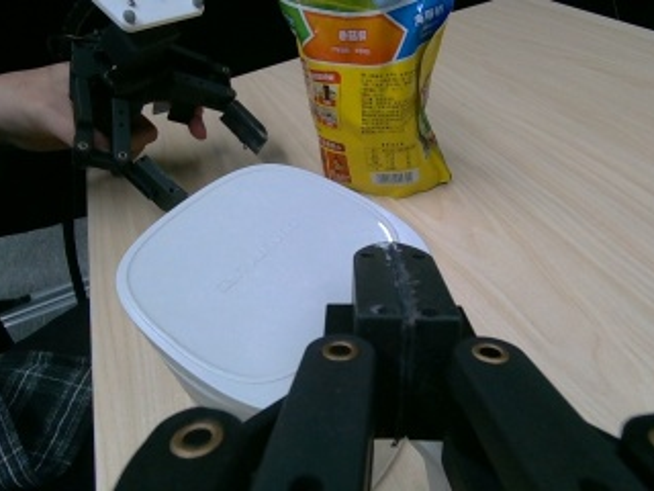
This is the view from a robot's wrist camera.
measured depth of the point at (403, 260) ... 10.5 cm.
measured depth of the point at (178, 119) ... 36.5 cm.
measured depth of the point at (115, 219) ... 36.4 cm.
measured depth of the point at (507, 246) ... 27.7 cm.
